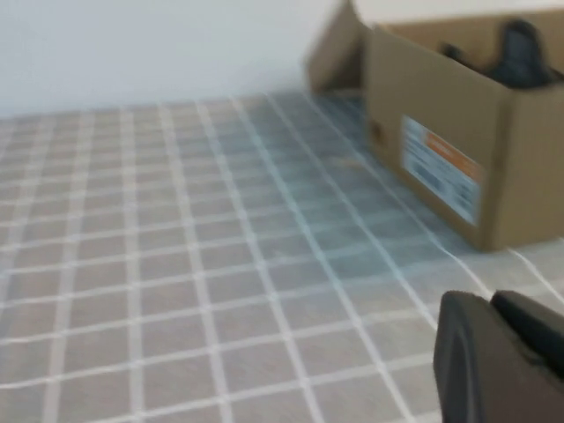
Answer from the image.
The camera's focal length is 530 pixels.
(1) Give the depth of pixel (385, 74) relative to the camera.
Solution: It's about 19.5in away.
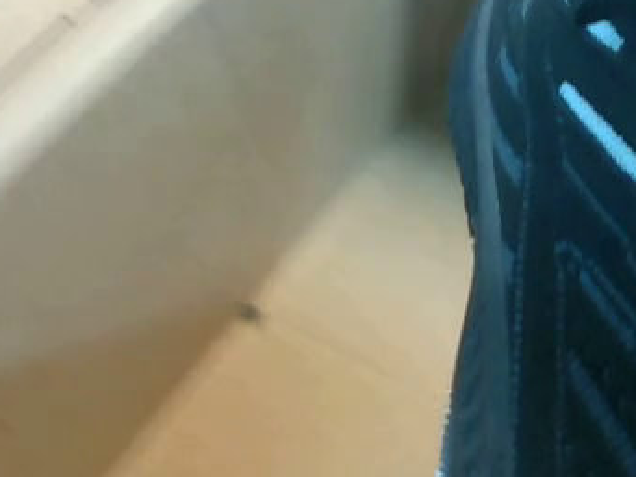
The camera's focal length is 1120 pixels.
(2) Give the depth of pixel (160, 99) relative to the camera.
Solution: It's about 14.0in away.
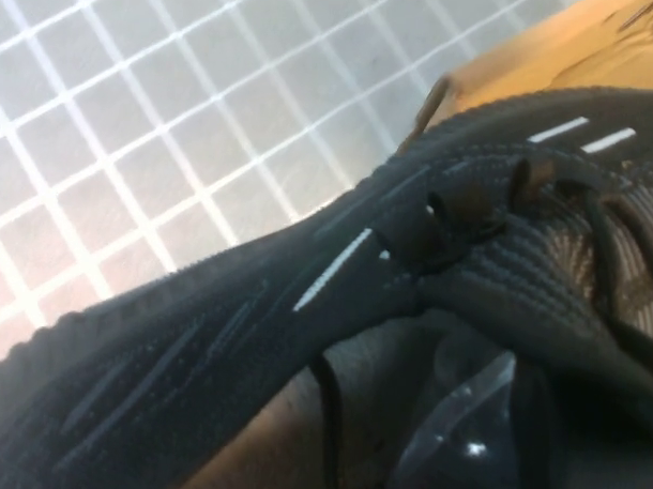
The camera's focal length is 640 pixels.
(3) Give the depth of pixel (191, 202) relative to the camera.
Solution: It's about 15.4in away.
